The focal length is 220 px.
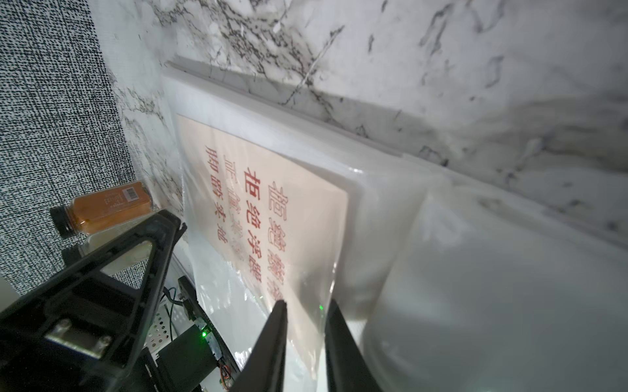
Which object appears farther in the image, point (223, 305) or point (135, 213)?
point (135, 213)

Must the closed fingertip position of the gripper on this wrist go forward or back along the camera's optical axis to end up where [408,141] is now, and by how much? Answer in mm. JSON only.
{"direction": "back", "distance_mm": 22}

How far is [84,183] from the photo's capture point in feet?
1.30

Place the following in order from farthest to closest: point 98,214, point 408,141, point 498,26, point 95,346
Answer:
point 98,214 → point 95,346 → point 408,141 → point 498,26

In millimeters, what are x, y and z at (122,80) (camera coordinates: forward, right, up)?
(270, -226, 126)

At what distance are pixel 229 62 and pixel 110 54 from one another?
10.65 inches

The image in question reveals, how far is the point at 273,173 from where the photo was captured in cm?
10.3

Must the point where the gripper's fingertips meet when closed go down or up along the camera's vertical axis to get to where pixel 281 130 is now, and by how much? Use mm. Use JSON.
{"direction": "up", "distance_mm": 75}

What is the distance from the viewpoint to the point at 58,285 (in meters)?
0.12

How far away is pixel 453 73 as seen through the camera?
0.06m

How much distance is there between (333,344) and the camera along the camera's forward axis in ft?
0.23

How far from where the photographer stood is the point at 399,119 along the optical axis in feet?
0.24

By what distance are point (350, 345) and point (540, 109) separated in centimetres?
7.7

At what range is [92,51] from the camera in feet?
1.10

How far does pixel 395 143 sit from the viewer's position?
2.99 inches

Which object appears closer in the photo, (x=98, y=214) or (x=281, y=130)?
(x=281, y=130)

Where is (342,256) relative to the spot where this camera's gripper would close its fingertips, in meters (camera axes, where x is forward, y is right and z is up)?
(0.000, 0.016, 0.024)

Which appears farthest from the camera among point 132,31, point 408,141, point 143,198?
point 143,198

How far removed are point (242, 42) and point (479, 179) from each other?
4.43 inches

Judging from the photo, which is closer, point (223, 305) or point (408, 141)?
point (408, 141)

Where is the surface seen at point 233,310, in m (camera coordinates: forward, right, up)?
(0.194, -0.064, -0.099)

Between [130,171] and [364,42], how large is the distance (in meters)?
0.53

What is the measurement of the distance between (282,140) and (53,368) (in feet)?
0.51

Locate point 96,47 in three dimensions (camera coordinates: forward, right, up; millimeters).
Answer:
(335, -321, 204)

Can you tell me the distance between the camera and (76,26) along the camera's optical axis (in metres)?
0.31

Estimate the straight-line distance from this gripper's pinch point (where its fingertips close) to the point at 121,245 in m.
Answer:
0.12

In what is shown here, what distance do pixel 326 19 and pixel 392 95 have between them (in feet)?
0.12
